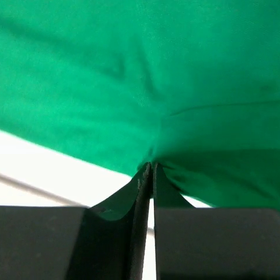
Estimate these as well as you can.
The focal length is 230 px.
Input: Is distance camera to the green cloth @ (x=203, y=70) smaller than 8 centimetres?
Output: No
Input: Depth estimate for the point at (x=269, y=120), please. Measure in centimetres.
Output: 13.5 centimetres
Input: Between the point at (x=176, y=123) and the green cloth @ (x=203, y=70), how far is it? Measure in centimetres.
Output: 4.0 centimetres
Input: Ranking the point at (x=57, y=146) and the point at (x=172, y=16) by distance from the camera, which comes out farther?
Output: The point at (x=57, y=146)
Input: So how far away from us is the point at (x=227, y=159) in this picture? Measure in centimetres.
Output: 15.5 centimetres
